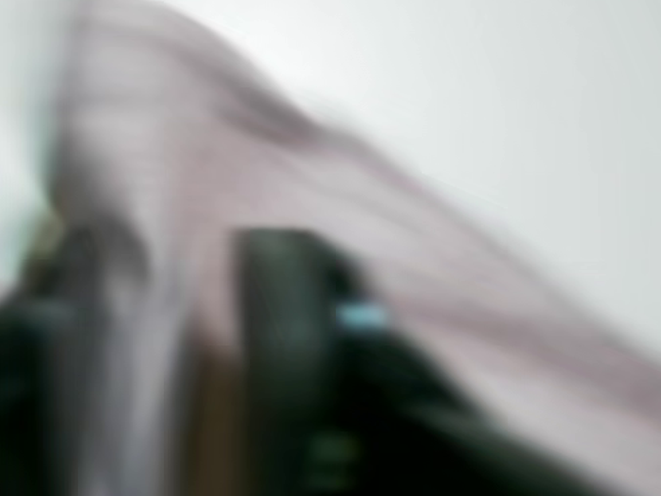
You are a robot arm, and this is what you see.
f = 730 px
The point at (165, 148) lies at roughly 17.0 centimeters from the camera.
The range from the camera to the point at (188, 89) is 17.9 centimeters.
The point at (487, 327) is at a depth of 18.1 centimeters.
Along the camera's viewing axis, the point at (570, 23) is 21.8 centimeters out.
The actual distance between the point at (188, 89) and the point at (165, 148) is close to 1.8 centimeters.
Along the camera's viewing axis, the point at (554, 31) is 21.6 centimeters out.
The z-distance from the camera to the point at (503, 311) is 18.4 centimeters.
The camera is separated from the point at (649, 309) by 19.9 centimeters.
